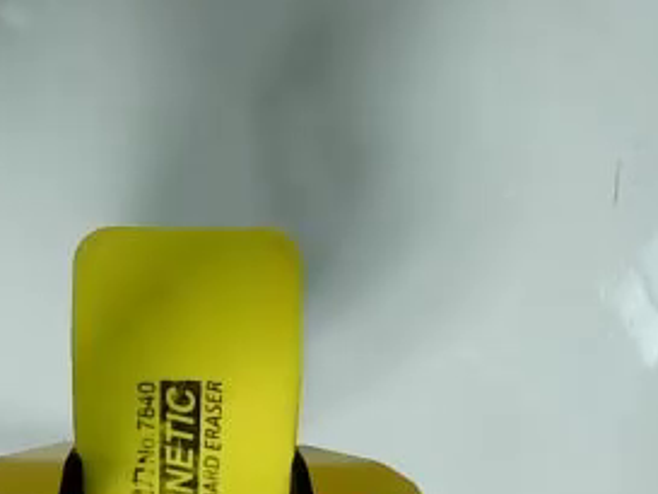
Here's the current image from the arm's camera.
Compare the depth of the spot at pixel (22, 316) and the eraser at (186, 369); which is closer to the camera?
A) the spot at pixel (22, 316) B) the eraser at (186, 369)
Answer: B
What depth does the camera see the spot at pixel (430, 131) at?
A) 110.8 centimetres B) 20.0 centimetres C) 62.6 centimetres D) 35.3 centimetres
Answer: B
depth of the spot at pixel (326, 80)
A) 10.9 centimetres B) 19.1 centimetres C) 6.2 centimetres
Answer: B
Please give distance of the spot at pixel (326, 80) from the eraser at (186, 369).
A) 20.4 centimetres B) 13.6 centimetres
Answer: B
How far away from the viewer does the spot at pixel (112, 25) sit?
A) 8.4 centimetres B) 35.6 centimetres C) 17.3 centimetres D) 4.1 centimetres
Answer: C
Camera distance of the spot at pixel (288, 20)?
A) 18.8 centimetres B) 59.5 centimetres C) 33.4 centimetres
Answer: A
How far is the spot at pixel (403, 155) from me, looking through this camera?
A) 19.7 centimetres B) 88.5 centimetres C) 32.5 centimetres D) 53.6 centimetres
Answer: A
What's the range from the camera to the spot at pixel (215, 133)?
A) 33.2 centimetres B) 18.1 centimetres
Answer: B
